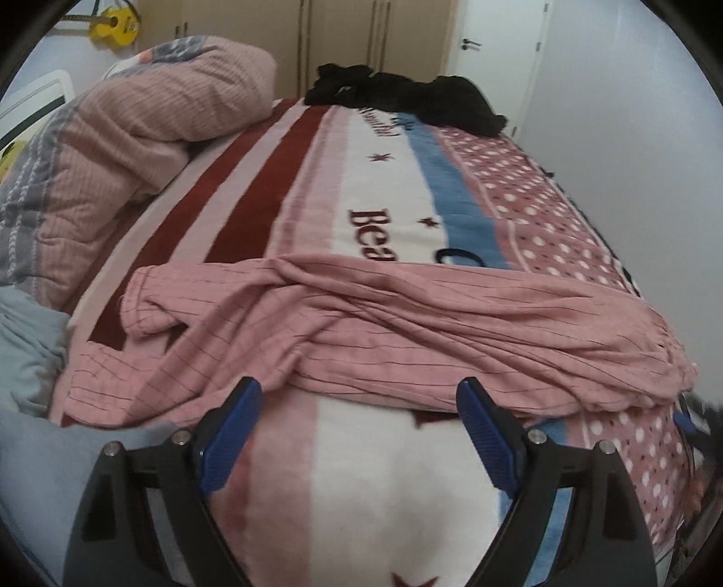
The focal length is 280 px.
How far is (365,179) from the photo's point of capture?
41.5cm

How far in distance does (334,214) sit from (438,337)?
8.45 inches

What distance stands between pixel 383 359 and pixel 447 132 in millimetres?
716

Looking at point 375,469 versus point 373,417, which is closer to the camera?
point 375,469

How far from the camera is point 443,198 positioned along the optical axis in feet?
1.294

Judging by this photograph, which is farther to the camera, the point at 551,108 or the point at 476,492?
the point at 551,108

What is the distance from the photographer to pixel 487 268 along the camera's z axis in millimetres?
295

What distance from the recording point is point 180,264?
11.17 inches

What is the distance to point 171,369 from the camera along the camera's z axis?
0.585 ft

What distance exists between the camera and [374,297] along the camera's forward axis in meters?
0.241

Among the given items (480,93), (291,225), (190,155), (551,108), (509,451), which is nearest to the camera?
(509,451)

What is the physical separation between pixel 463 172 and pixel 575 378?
0.423 meters

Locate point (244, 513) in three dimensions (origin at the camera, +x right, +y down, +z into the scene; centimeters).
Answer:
(-8.1, 14.8, 14.1)

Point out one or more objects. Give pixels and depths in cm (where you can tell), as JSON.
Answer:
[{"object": "wardrobe", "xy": [339, 40]}, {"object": "quilted pink comforter", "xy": [135, 135]}, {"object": "dark garment", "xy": [406, 99], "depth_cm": 69.7}, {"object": "patterned blanket", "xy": [384, 190], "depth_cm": 39.7}, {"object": "yellow toy guitar", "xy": [113, 25]}, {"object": "pink pinstriped pants", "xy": [361, 325], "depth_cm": 23.8}]

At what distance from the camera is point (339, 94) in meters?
0.729

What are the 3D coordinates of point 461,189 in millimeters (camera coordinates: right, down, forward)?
(175, -196, 422)

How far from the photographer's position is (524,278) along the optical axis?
289 mm

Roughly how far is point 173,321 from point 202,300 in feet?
0.116
